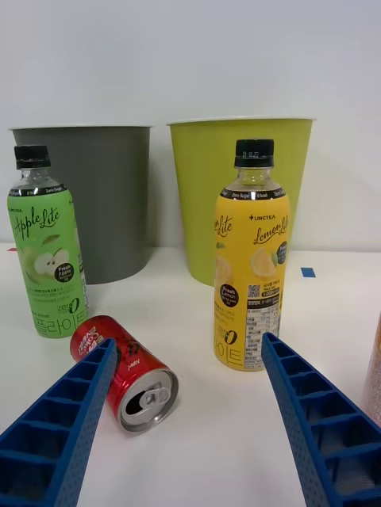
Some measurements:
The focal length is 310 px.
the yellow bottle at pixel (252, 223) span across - 59 mm
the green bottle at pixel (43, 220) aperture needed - 59 mm
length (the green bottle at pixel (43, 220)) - 203 mm
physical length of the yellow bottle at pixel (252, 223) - 204 mm
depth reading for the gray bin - 426 mm
